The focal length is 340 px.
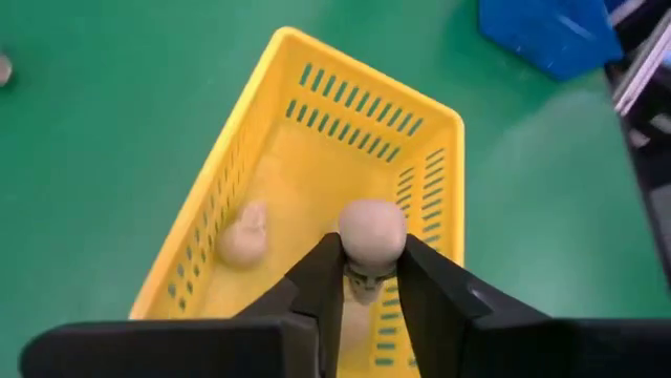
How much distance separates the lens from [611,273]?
280mm

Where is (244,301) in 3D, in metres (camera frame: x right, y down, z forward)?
(-0.044, 0.051, 0.157)

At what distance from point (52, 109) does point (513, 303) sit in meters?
0.203

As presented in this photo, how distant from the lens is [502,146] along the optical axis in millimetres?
299

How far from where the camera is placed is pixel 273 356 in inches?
1.44

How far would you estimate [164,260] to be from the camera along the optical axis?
100 millimetres

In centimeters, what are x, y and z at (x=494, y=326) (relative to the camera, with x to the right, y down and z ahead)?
(2.5, 2.1, 5.4)

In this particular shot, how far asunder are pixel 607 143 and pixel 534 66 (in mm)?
121

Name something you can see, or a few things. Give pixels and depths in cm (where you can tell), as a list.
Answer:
- cream-white skull trinket [371, 233]: 9.3 cm
- yellow tray [314, 85]

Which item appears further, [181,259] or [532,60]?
[532,60]

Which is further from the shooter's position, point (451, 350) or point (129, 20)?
point (129, 20)

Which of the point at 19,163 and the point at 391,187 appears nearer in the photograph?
the point at 19,163

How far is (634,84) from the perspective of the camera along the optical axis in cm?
42.8

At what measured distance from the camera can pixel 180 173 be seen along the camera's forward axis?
0.171 m

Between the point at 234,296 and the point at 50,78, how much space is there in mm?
140

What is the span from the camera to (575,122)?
0.376 m

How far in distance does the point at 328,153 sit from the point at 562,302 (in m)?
0.200

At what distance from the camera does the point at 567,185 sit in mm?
313
